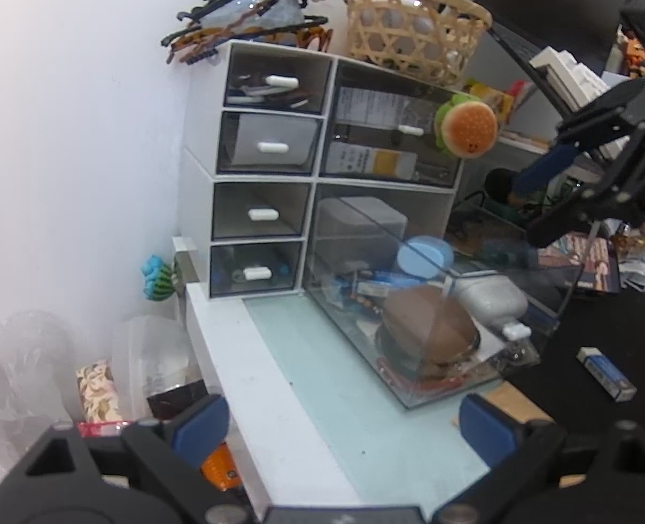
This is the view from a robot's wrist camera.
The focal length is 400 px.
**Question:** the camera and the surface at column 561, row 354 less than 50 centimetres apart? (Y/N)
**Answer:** Y

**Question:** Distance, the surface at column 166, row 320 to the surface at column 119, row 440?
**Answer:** around 33.5 centimetres

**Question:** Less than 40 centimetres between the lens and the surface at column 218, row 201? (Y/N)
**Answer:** Y

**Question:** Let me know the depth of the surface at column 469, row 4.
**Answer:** around 22.8 centimetres

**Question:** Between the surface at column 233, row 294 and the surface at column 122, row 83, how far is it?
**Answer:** around 23.6 centimetres

